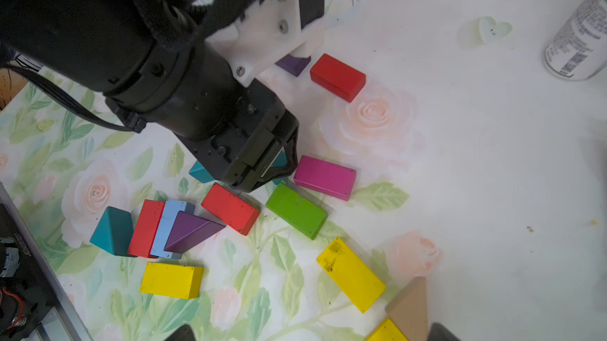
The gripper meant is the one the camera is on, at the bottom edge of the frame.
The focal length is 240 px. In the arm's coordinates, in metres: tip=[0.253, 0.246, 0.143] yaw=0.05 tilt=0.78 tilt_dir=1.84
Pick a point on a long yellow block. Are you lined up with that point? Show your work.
Long yellow block: pixel (351, 273)
Spot straight below the gripper: (340, 301)
Gap right in the picture ≈ 0.012 m
Gap up in the picture ≈ 0.023 m
Picture right, in the arm's axes = (cos(yaw), sin(yaw)) = (cos(0.05), sin(0.05)) = (0.999, 0.050)
Picture up, in the arm's axes = (-sin(yaw), cos(yaw)) = (-0.050, 0.999)
Move = gap right * picture right + gap up * picture up = 0.012 * (0.999, 0.050) + 0.023 * (-0.050, 0.999) = (0.011, 0.024) m
New position = tip + move = (0.253, 0.246) + (0.011, 0.024) = (0.264, 0.270) m
Distance to move = sqrt(0.011^2 + 0.024^2) = 0.026 m
Lined up (within 0.02 m)? 0.026 >= 0.02, so no
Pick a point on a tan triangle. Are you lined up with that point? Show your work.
Tan triangle: pixel (411, 311)
Spot straight below the gripper: (340, 301)
Gap right in the picture ≈ 0.057 m
Gap up in the picture ≈ -0.003 m
Picture right, in the arm's axes = (cos(yaw), sin(yaw)) = (cos(0.05), sin(0.05)) = (0.999, 0.050)
Picture up, in the arm's axes = (-sin(yaw), cos(yaw)) = (-0.050, 0.999)
Move = gap right * picture right + gap up * picture up = 0.057 * (0.999, 0.050) + (-0.003) * (-0.050, 0.999) = (0.057, 0.000) m
New position = tip + move = (0.253, 0.246) + (0.057, 0.000) = (0.310, 0.246) m
Distance to move = sqrt(0.057^2 + 0.000^2) = 0.057 m
Lined up (within 0.02 m)? 0.057 >= 0.02, so no
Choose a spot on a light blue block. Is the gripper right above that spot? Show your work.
Light blue block: pixel (169, 227)
Spot straight below the gripper: (340, 301)
Gap right in the picture ≈ -0.182 m
Gap up in the picture ≈ 0.067 m
Picture right, in the arm's axes = (cos(yaw), sin(yaw)) = (cos(0.05), sin(0.05)) = (0.999, 0.050)
Picture up, in the arm's axes = (-sin(yaw), cos(yaw)) = (-0.050, 0.999)
Move = gap right * picture right + gap up * picture up = -0.182 * (0.999, 0.050) + 0.067 * (-0.050, 0.999) = (-0.185, 0.058) m
New position = tip + move = (0.253, 0.246) + (-0.185, 0.058) = (0.068, 0.304) m
Distance to move = sqrt((-0.185)^2 + 0.058^2) = 0.194 m
Lined up (within 0.02 m)? 0.194 >= 0.02, so no
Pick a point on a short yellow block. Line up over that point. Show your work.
Short yellow block: pixel (171, 280)
Spot straight below the gripper: (340, 301)
Gap right in the picture ≈ -0.171 m
Gap up in the picture ≈ 0.016 m
Picture right, in the arm's axes = (cos(yaw), sin(yaw)) = (cos(0.05), sin(0.05)) = (0.999, 0.050)
Picture up, in the arm's axes = (-sin(yaw), cos(yaw)) = (-0.050, 0.999)
Move = gap right * picture right + gap up * picture up = -0.171 * (0.999, 0.050) + 0.016 * (-0.050, 0.999) = (-0.172, 0.007) m
New position = tip + move = (0.253, 0.246) + (-0.172, 0.007) = (0.081, 0.253) m
Distance to move = sqrt((-0.172)^2 + 0.007^2) = 0.172 m
Lined up already (within 0.02 m)? 0.172 >= 0.02, so no
